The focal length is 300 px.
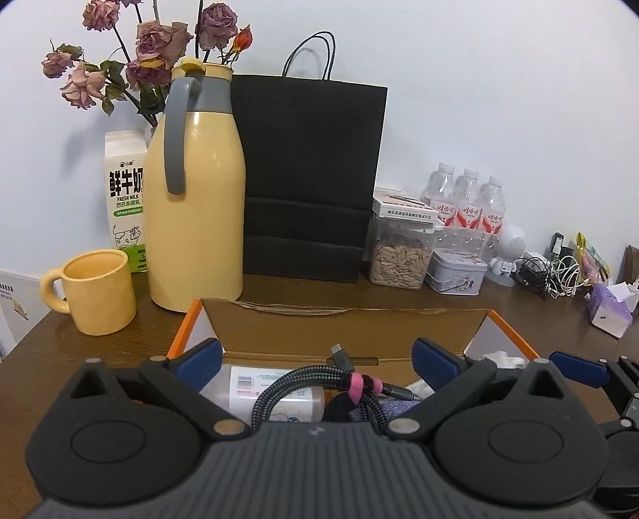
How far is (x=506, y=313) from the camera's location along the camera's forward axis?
0.459m

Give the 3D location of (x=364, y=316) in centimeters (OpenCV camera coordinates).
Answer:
(4.7, 5.0, 29.5)

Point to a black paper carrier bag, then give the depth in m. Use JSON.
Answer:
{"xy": [312, 180], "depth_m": 0.447}

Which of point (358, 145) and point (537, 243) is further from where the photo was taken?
point (537, 243)

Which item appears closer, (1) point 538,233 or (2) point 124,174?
(2) point 124,174

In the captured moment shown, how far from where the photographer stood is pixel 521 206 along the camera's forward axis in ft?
1.929

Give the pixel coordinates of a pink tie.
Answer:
(357,387)

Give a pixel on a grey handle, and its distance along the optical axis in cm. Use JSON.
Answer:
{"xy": [175, 146], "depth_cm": 25.0}

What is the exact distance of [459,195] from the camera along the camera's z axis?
0.551 m

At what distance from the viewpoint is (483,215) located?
0.543m

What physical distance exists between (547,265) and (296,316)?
626 mm

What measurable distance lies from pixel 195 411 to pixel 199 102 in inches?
13.03

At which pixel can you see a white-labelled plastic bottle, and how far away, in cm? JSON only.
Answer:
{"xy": [256, 389], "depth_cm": 18.3}

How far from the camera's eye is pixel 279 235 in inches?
18.67

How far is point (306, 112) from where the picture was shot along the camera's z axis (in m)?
0.410

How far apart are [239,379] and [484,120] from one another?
0.649 meters

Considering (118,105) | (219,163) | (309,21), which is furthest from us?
(118,105)

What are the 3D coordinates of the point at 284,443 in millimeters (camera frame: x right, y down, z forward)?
(-7, 37, 54)

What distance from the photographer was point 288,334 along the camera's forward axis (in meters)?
0.295

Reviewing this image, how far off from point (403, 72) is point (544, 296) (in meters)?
0.575

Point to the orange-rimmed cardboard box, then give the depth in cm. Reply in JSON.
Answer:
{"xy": [344, 323], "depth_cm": 29.6}

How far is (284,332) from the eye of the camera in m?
0.293

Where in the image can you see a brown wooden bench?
(60, 351)
